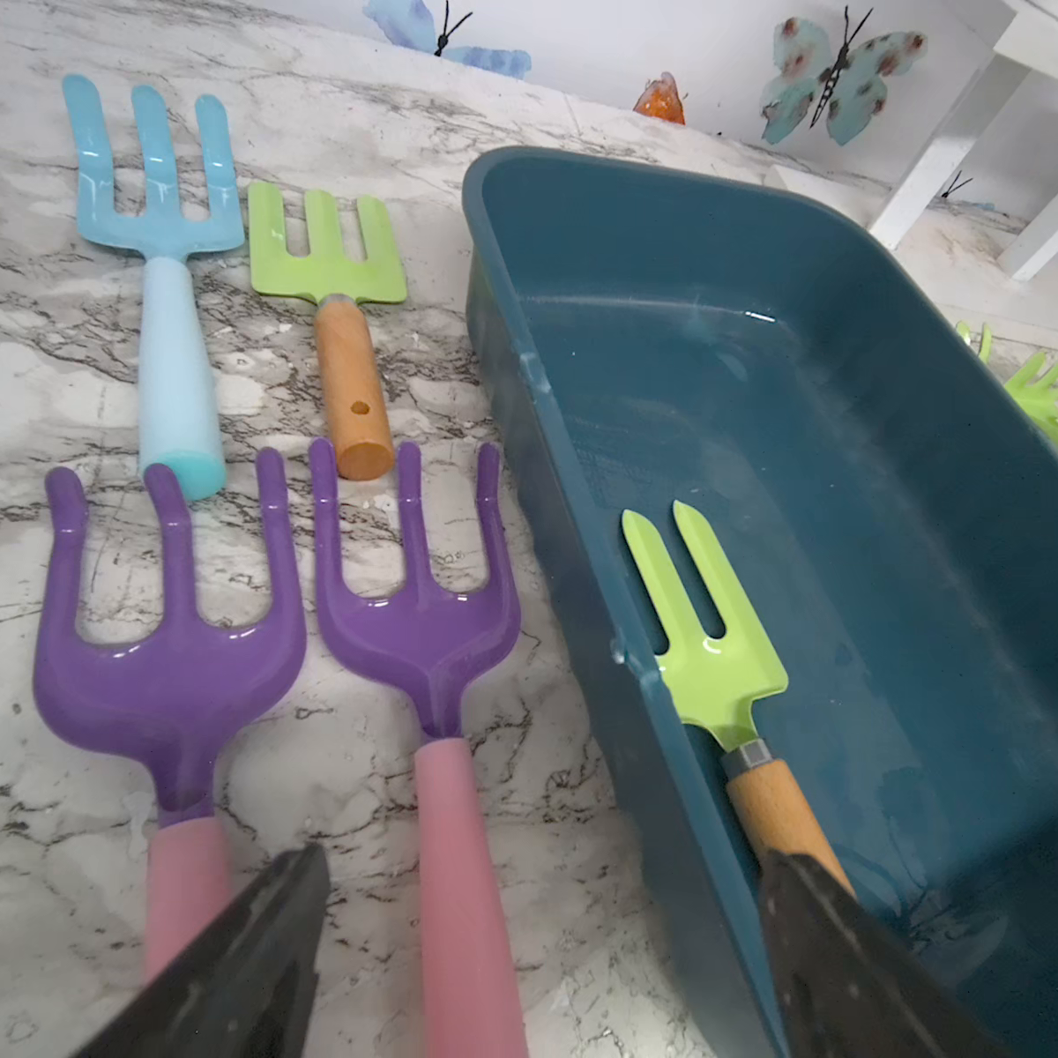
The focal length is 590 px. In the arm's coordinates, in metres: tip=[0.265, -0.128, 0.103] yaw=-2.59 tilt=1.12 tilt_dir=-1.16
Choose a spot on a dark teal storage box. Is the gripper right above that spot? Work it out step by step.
Dark teal storage box: at (969, 595)
Spot straight below the gripper: (457, 921)
Error right in the image ≈ 0.242 m
Error up in the image ≈ 0.135 m
Image right, in the arm's axes = (cos(yaw), sin(yaw)) = (cos(-2.59), sin(-2.59)) = (-0.852, -0.524)
Image up, in the arm's axes = (-sin(yaw), cos(yaw)) = (0.524, -0.852)
Move = error right × image right + error up × image up = 0.242 × (-0.852, -0.524) + 0.135 × (0.524, -0.852) = (-0.135, -0.242) m
Target = tip + move = (0.265, -0.128) + (-0.135, -0.242) = (0.130, -0.370) m
Length of the move = √((-0.135)² + (-0.242)²) = 0.277 m
Lined up (within 0.02 m)? 0.277 ≥ 0.02, so no
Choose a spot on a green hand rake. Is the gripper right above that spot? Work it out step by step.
Green hand rake: at (693, 636)
Spot straight below the gripper: (457, 921)
Error right in the image ≈ 0.086 m
Error up in the image ≈ 0.093 m
Image right, in the arm's axes = (cos(yaw), sin(yaw)) = (cos(-2.59), sin(-2.59)) = (-0.852, -0.524)
Image up, in the arm's axes = (-sin(yaw), cos(yaw)) = (0.524, -0.852)
Move = error right × image right + error up × image up = 0.086 × (-0.852, -0.524) + 0.093 × (0.524, -0.852) = (-0.025, -0.124) m
Target = tip + move = (0.265, -0.128) + (-0.025, -0.124) = (0.240, -0.252) m
Length of the move = √((-0.025)² + (-0.124)²) = 0.126 m
Lined up (within 0.02 m)? 0.126 ≥ 0.02, so no
